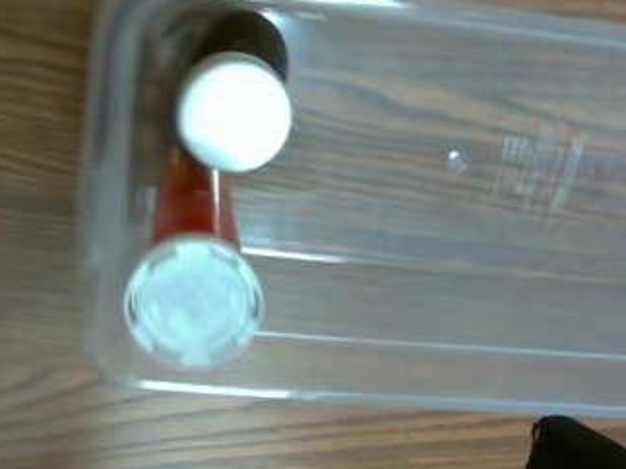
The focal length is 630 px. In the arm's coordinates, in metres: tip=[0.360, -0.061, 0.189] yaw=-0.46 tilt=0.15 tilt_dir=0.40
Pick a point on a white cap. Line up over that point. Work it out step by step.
White cap: at (233, 109)
Going straight down, the gripper lands at: (198, 273)
Offset right in the picture ~ 0.010 m
Offset up in the picture ~ 0.036 m
Picture right, in the arm's axes = (cos(yaw), sin(yaw)) = (cos(-0.46), sin(-0.46)) = (0.896, -0.444)
Picture up, in the arm's axes = (-sin(yaw), cos(yaw)) = (0.444, 0.896)
Move = offset right * picture right + offset up * picture up = 0.010 * (0.896, -0.444) + 0.036 * (0.444, 0.896) = (0.025, 0.028) m
New position = tip + move = (0.360, -0.061) + (0.025, 0.028) = (0.385, -0.033) m
Distance to move = sqrt(0.025**2 + 0.028**2) = 0.038 m
Lined up to begin with (within 0.02 m)? 0.038 >= 0.02, so no
